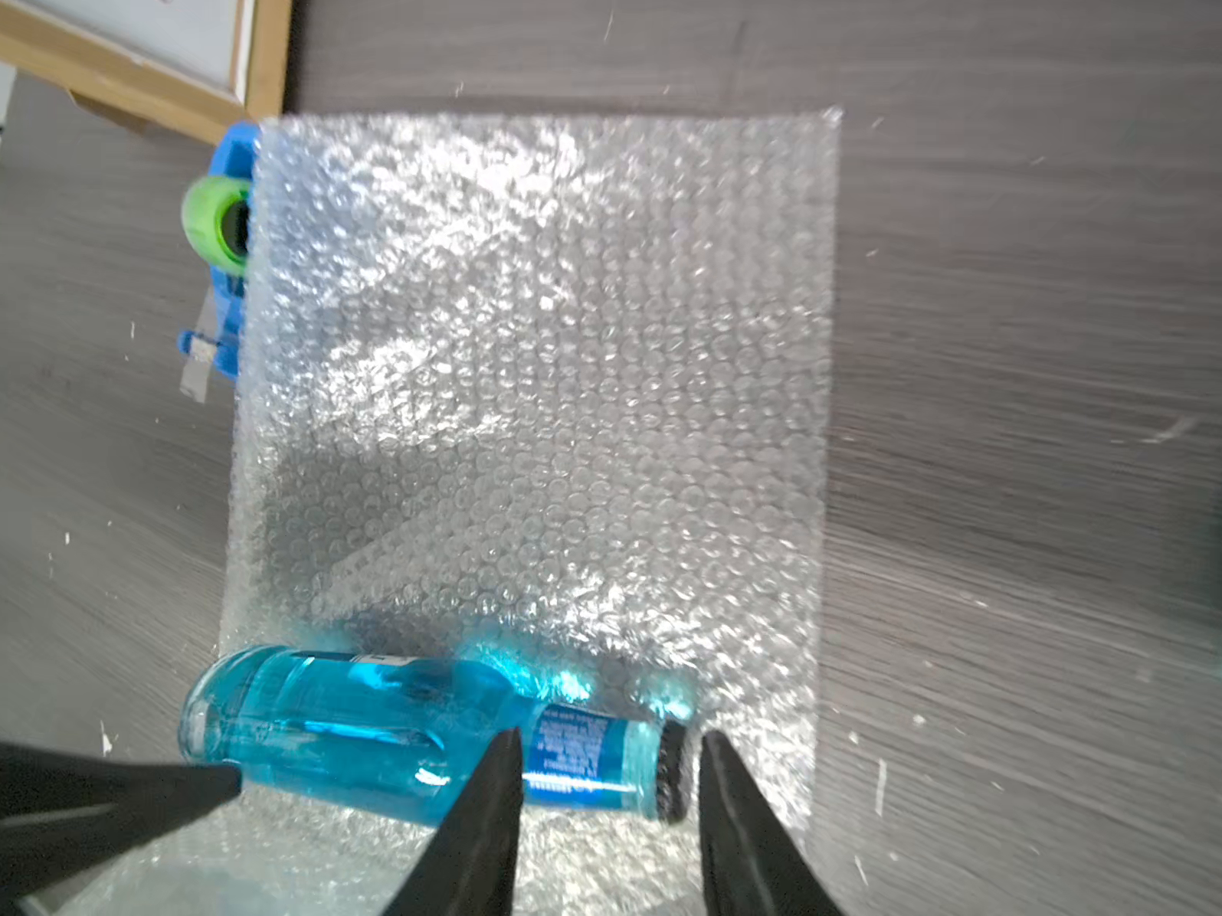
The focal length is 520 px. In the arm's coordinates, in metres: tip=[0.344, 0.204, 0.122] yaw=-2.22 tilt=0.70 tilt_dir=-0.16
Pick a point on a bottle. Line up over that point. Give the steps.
Bottle: pixel (355, 721)
Going straight down, the gripper lands at: (732, 645)
Error right in the image ~ -0.135 m
Error up in the image ~ -0.029 m
Image right, in the arm's axes = (cos(yaw), sin(yaw)) = (cos(-2.22), sin(-2.22)) = (-0.605, -0.797)
Image up, in the arm's axes = (-sin(yaw), cos(yaw)) = (0.797, -0.605)
Move = error right * image right + error up * image up = -0.135 * (-0.605, -0.797) + (-0.029) * (0.797, -0.605) = (0.059, 0.125) m
Goal = tip + move = (0.344, 0.204) + (0.059, 0.125) = (0.403, 0.329) m
Distance to move = sqrt(0.059**2 + 0.125**2) = 0.138 m
Lined up before moving (within 0.02 m)? 0.138 >= 0.02, so no
